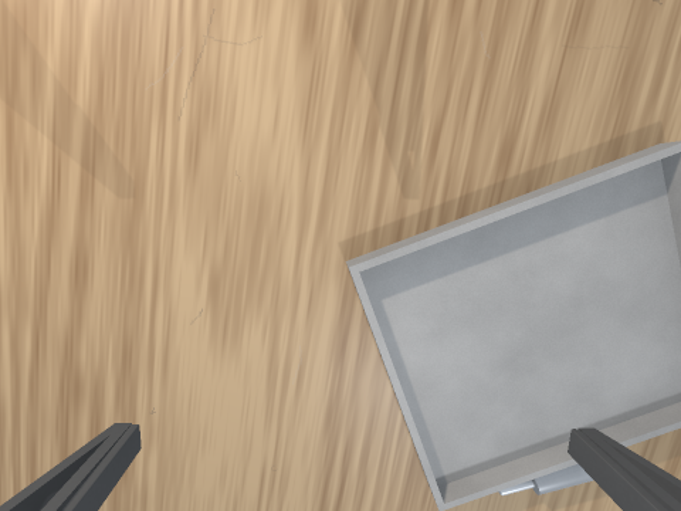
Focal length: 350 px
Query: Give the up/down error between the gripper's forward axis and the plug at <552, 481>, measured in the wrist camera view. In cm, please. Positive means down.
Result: 8
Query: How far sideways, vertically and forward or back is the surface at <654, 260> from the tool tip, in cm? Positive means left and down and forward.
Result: [-15, -3, 8]
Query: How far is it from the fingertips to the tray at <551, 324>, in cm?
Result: 13
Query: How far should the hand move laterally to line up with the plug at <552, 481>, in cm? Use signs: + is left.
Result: -11
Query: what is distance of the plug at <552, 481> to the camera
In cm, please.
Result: 18
